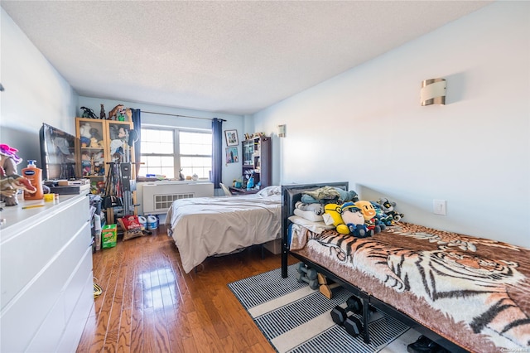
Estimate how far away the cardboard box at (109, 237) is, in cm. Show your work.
Edges: (109, 224), (109, 248)
Actual span ≈ 33.5 cm
Span in the image = 248 − 224 = 24 px
Focal length ≈ 220 px
Depth = focal length × actual span / span in the image = 220 × 33.5 / 24 = 307.1 cm
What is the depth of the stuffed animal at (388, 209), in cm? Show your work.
Edges: (382, 198), (398, 221)
Actual span ≈ 29.5 cm
Span in the image = √((398 − 382)² + (221 − 198)²) = 28 px
Depth = focal length × actual span / span in the image = 220 × 29.5 / 28 = 231.8 cm
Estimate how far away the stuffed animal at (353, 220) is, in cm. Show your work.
Edges: (346, 202), (360, 237)
Actual span ≈ 30.5 cm
Span in the image = √((360 − 346)² + (237 − 202)²) = 38 px
Depth = focal length × actual span / span in the image = 220 × 30.5 / 38 = 176.6 cm
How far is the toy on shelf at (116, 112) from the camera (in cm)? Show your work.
Edges: (107, 119), (124, 105)
Actual span ≈ 37.4 cm
Span in the image = √((124 − 107)² + (119 − 105)²) = 22 px
Depth = focal length × actual span / span in the image = 220 × 37.4 / 22 = 374.0 cm
